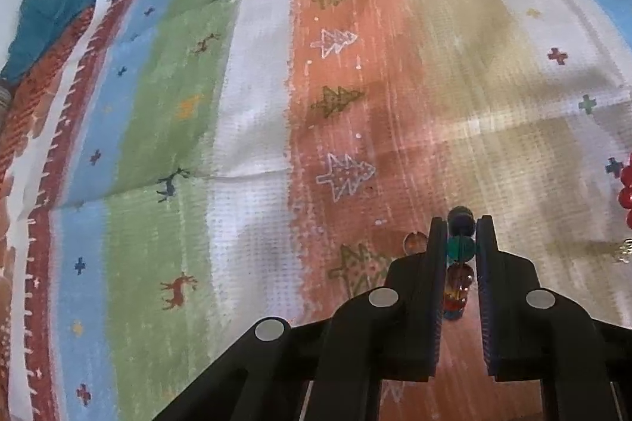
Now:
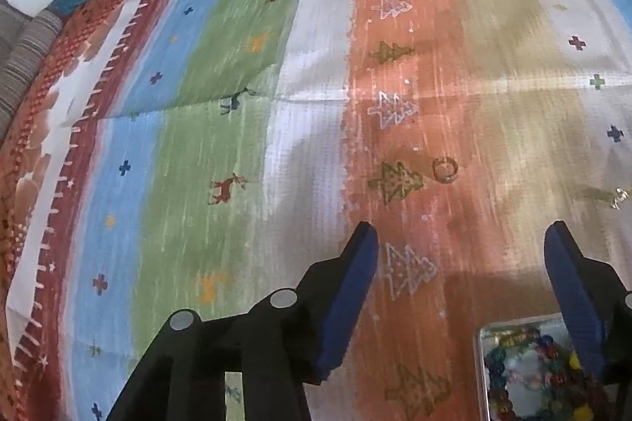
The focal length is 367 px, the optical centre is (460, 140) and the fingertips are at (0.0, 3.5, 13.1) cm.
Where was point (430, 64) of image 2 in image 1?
[384, 109]
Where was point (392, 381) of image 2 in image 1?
out of view
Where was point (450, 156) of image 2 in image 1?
[421, 228]
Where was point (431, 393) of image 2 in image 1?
out of view
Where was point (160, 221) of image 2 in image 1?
[123, 328]
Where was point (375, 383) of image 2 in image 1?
out of view
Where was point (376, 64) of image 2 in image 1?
[320, 117]
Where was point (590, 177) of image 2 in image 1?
[590, 228]
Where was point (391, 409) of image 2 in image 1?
out of view
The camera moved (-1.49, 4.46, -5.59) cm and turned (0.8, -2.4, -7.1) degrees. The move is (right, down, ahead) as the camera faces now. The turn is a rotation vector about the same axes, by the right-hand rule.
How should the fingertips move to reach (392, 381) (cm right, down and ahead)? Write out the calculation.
Match in image 1: out of view, so can't triangulate
Estimated depth ≈ 18.5 cm
Right of the camera ≈ -4.1 cm
Down from the camera ≈ 14.7 cm
Offset = (right, down, depth) − fingertips = (-4.1, 14.7, 18.5) − (0.0, 3.5, 13.1) = (-4.1, 11.2, 5.4) cm
Between the fingers? no
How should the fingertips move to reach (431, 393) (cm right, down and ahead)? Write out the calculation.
Match in image 1: out of view, so can't triangulate
Estimated depth ≈ 18.5 cm
Right of the camera ≈ -1.8 cm
Down from the camera ≈ 15.4 cm
Offset = (right, down, depth) − fingertips = (-1.8, 15.4, 18.5) − (0.0, 3.5, 13.1) = (-1.8, 11.9, 5.4) cm
Between the fingers? no
